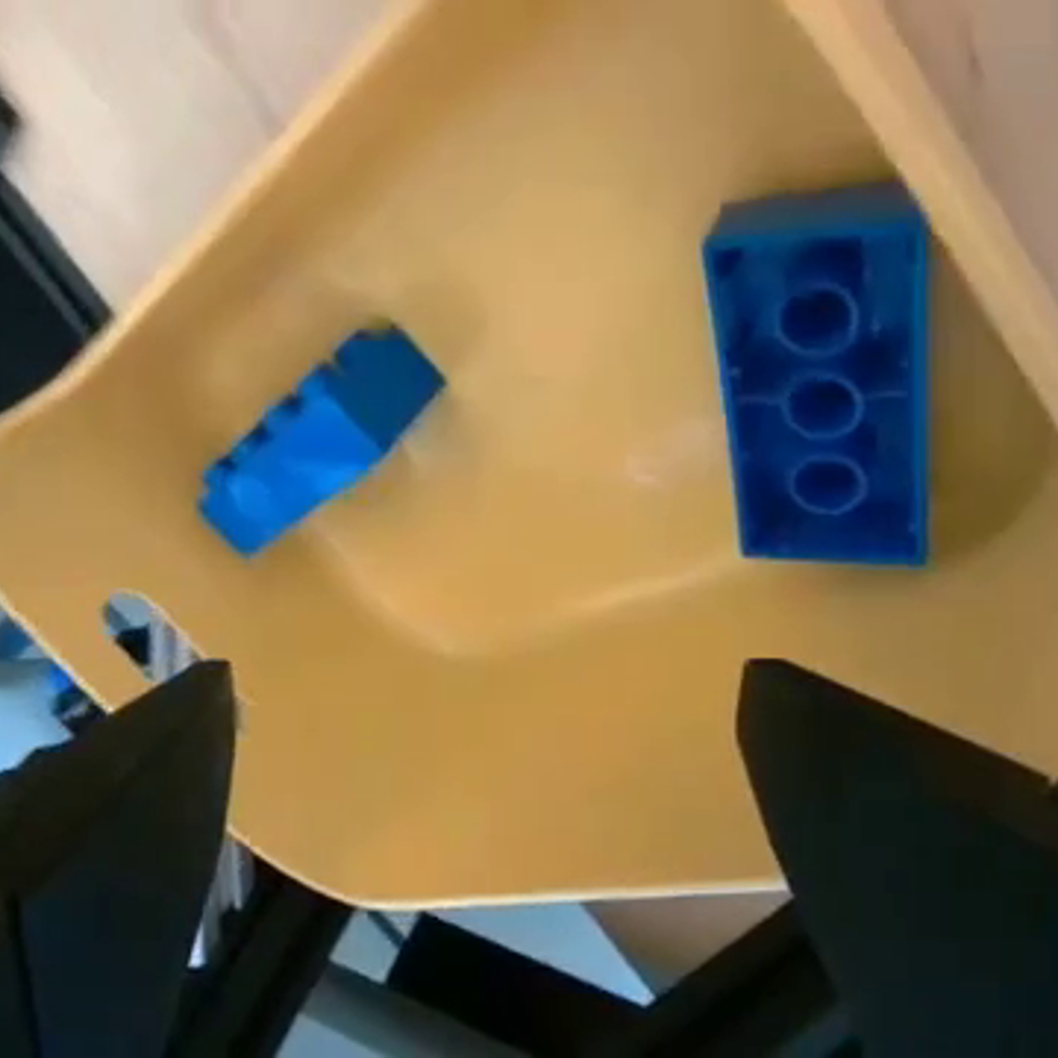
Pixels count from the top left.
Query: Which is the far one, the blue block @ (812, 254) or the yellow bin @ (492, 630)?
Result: The yellow bin.
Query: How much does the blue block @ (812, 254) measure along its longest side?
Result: 2.5 inches.
